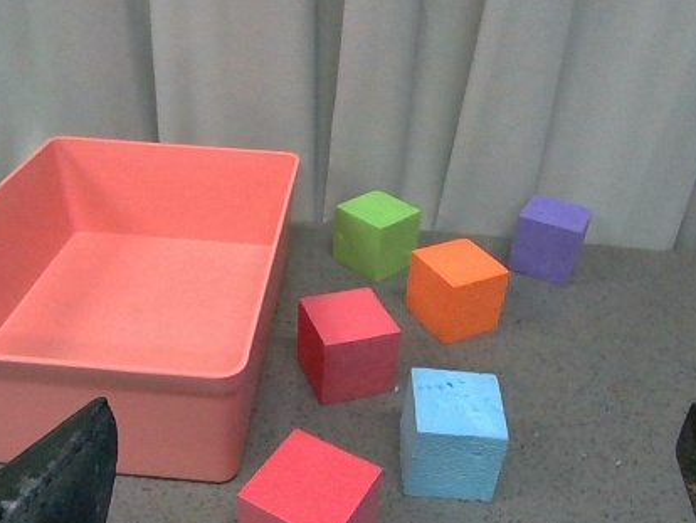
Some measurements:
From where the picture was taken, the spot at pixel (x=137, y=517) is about 39.6cm away.
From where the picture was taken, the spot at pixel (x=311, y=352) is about 49.8cm away.
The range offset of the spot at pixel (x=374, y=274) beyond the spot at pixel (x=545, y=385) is 11.4cm.
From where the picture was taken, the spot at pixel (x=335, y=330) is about 48.2cm away.
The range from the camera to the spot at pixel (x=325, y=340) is 47.2cm.
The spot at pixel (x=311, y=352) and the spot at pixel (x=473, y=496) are 15.4cm apart.
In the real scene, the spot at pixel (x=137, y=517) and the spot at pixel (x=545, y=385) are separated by 32.4cm, point to point.
